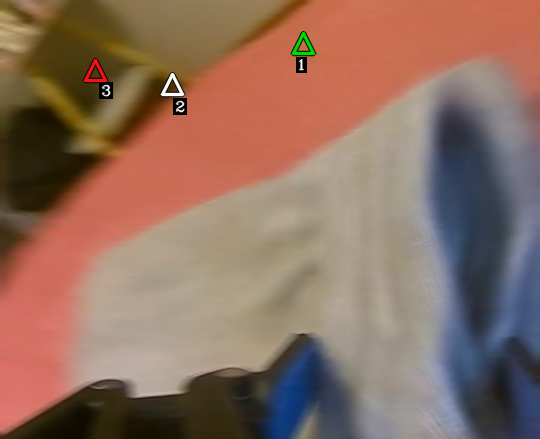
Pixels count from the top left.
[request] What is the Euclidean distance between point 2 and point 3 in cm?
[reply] 35.6 cm
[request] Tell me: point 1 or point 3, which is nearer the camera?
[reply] point 1
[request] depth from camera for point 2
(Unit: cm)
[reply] 218.9 cm
